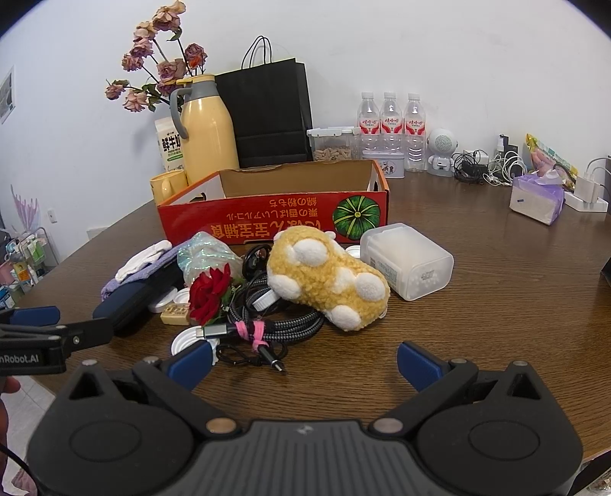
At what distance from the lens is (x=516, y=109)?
1.797 feet

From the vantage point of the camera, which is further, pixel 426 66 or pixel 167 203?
pixel 426 66

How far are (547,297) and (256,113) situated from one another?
73.7cm

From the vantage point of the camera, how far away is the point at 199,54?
0.493 metres

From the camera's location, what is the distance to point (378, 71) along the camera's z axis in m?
0.611

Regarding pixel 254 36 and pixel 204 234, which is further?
pixel 254 36

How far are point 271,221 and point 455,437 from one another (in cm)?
33.9

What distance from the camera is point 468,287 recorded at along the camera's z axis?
0.863 feet

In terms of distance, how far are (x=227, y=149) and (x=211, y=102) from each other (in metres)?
0.129

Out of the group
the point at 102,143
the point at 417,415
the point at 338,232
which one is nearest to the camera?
the point at 417,415

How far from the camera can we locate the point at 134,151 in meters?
0.885

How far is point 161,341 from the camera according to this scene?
0.778ft

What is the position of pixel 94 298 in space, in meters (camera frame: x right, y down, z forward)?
(-0.292, 0.030, 0.312)

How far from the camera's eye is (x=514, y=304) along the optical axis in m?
0.231

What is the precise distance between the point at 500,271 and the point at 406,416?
30.3 cm

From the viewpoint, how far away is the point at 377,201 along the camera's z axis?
1.064ft

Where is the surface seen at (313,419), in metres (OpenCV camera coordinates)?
(0.005, 0.092, 0.167)

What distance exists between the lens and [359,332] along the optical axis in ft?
0.756

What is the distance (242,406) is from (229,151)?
614 millimetres

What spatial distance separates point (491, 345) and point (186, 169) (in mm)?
702

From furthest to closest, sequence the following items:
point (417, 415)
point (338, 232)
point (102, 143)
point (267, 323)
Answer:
point (102, 143) > point (338, 232) > point (267, 323) > point (417, 415)

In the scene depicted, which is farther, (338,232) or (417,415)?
(338,232)

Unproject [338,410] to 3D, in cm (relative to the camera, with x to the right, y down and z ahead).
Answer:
(2.1, 8.8, 17.1)
